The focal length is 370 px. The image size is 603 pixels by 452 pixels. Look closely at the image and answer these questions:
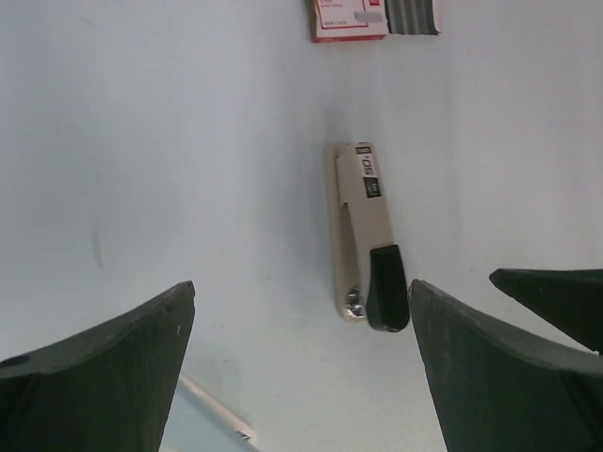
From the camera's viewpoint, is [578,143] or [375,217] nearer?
[375,217]

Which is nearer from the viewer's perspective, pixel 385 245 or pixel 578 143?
pixel 385 245

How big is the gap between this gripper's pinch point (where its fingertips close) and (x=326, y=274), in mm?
162

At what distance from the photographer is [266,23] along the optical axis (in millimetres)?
268

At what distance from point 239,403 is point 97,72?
10.07 inches

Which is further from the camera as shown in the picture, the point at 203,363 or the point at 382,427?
the point at 382,427

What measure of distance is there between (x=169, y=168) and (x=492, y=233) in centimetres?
32.2

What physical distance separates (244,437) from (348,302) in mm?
136

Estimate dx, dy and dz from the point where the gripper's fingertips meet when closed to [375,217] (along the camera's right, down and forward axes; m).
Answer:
(0.053, -0.026, 0.119)

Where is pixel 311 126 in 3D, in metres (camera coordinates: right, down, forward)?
(0.005, -0.081, 0.290)

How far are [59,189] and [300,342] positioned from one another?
0.205 metres

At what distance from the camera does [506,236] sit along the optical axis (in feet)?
1.293

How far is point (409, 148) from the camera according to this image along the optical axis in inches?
13.02

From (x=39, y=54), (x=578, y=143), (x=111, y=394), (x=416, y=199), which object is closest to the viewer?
(x=111, y=394)

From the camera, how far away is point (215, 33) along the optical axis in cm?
25.4

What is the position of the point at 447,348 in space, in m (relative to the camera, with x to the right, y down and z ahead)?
(0.039, 0.033, 0.099)

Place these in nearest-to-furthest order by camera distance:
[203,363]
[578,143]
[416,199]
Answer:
[203,363]
[416,199]
[578,143]

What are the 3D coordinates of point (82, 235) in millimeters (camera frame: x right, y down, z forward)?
(-142, 4, 233)

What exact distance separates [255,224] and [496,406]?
0.222 m

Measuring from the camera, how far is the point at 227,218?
0.270 metres

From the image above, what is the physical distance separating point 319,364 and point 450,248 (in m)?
0.171

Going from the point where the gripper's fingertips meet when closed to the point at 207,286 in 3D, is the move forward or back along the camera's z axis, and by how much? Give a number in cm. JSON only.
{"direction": "forward", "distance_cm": 12.0}

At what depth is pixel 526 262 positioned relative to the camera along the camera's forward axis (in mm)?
412

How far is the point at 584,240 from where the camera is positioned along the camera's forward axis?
45.3 centimetres

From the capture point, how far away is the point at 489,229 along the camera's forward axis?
38.3 cm

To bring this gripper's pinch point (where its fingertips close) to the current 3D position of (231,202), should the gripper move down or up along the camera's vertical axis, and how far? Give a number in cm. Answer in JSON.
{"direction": "up", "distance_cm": 3.7}

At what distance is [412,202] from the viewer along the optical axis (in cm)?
33.8
